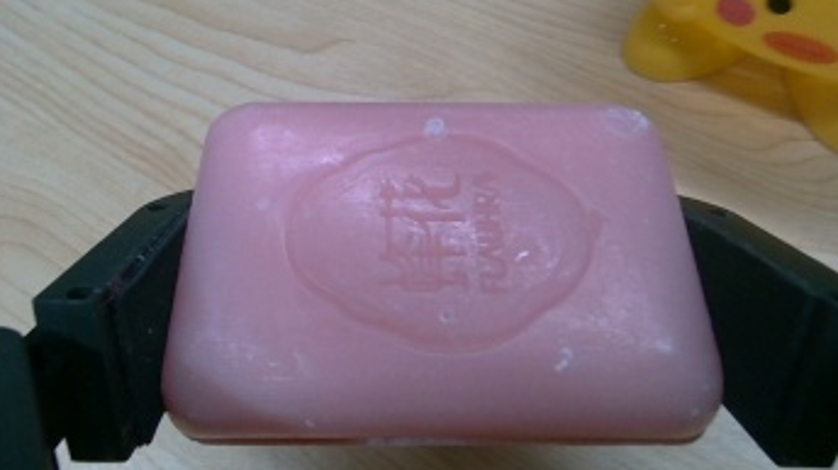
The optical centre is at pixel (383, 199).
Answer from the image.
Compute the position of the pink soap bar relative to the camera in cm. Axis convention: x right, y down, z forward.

[0.7, 1.2, 7.0]

